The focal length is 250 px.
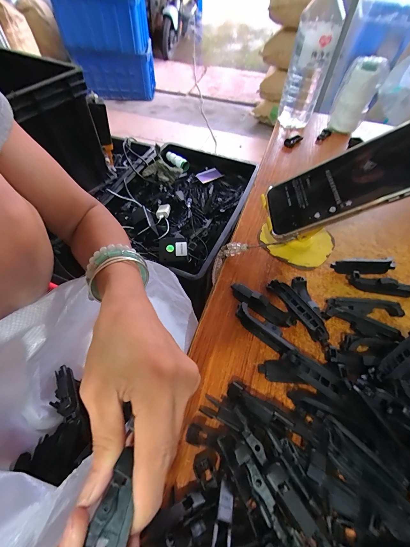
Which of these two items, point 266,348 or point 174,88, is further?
point 174,88

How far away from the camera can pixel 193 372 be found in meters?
0.14

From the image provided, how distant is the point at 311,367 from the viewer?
214mm

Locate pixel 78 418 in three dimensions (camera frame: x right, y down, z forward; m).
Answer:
(-0.160, 0.183, 0.314)

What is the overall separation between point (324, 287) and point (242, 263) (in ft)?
0.33

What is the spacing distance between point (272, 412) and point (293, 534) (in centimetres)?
6.9

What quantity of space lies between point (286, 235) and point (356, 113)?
0.40 m

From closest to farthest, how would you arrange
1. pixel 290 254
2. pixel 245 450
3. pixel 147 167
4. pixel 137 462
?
pixel 137 462
pixel 245 450
pixel 290 254
pixel 147 167

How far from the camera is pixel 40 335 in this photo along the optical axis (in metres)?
0.27

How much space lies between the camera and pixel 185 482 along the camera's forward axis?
185 millimetres

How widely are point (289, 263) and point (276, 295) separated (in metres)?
0.06

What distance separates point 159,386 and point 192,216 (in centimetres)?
76.8

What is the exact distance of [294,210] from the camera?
27.4 centimetres

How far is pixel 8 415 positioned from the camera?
1.000 ft

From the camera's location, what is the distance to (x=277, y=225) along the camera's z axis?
10.88 inches

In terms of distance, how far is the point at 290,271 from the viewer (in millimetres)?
304

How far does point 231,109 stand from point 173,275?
206.4cm

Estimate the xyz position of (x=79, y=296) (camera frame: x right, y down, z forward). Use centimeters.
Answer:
(-15.7, 2.9, 31.0)

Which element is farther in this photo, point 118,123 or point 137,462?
point 118,123

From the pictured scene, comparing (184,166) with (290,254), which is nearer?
(290,254)

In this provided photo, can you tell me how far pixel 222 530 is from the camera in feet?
0.51

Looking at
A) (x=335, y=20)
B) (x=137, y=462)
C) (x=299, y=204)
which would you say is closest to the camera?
(x=137, y=462)

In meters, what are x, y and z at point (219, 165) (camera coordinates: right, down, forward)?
(0.058, -0.432, 0.994)
